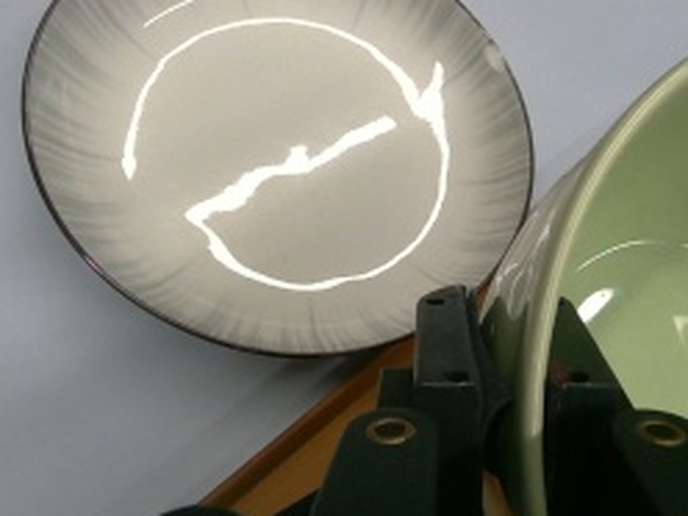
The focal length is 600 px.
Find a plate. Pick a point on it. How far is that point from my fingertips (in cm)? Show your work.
Where the fingertips would meet: pixel (481, 348), depth ≈ 11.4 cm
Plate: pixel (276, 120), depth ≈ 24.5 cm
Forward = object depth − fingertip depth = 24.5 − 11.4 = 13.1 cm
Right of the fingertips ≈ -7.2 cm
Down from the fingertips ≈ -8.4 cm
Total distance = √(forward² + right² + down²) = √(13.1² + (-7.2)² + (-8.4)²) = 17.1 cm
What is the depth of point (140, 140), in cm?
22.3
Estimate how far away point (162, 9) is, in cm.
23.3
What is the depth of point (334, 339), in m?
0.209
